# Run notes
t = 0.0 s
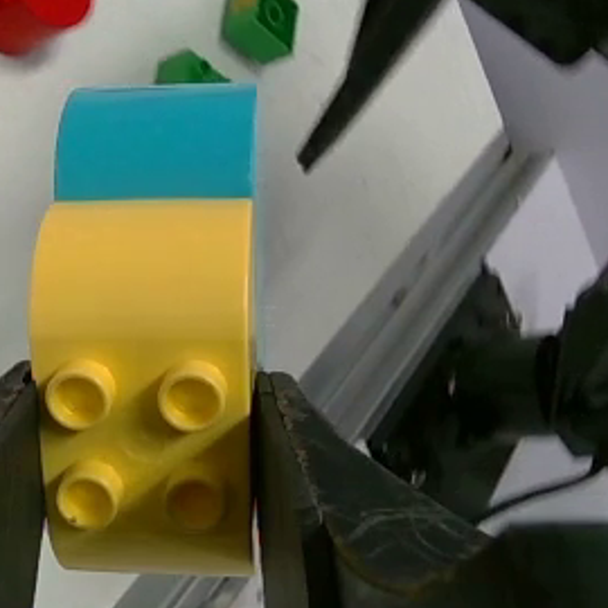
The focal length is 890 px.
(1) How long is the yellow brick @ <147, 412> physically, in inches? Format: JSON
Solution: {"answer_in": 2.3}
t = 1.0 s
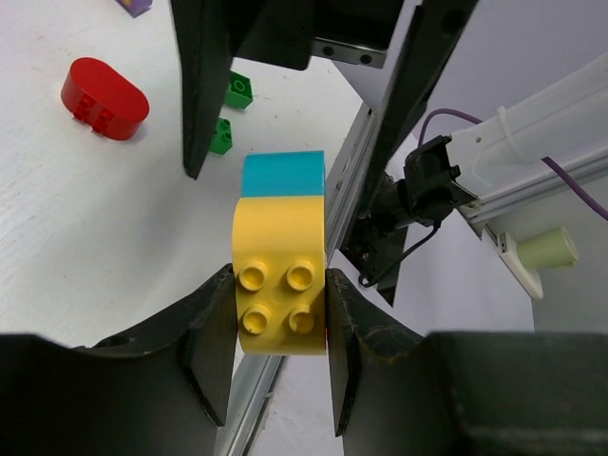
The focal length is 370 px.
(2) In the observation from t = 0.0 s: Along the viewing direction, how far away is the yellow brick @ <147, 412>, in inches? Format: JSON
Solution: {"answer_in": 5.2}
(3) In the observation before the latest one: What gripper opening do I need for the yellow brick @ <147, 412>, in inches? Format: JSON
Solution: {"answer_in": 1.2}
